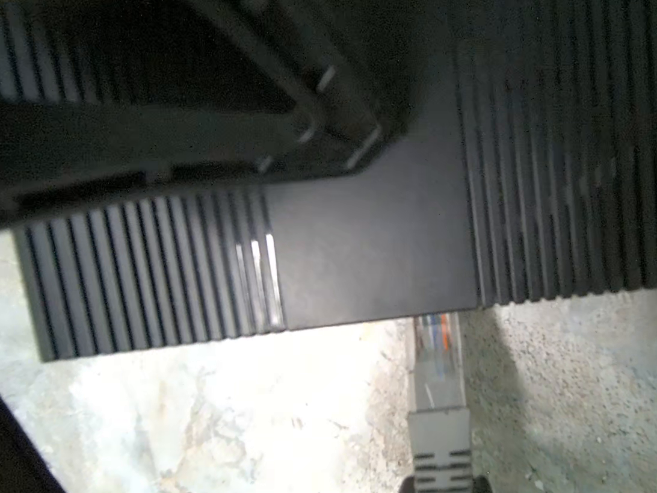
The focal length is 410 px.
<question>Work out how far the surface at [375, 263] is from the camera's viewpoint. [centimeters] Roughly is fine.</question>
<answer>approx. 8 cm</answer>
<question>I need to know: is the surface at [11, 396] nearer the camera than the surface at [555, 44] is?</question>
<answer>no</answer>
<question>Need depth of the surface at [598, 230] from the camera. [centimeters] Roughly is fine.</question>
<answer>approx. 7 cm</answer>
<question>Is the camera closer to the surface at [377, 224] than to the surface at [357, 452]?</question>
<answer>yes</answer>
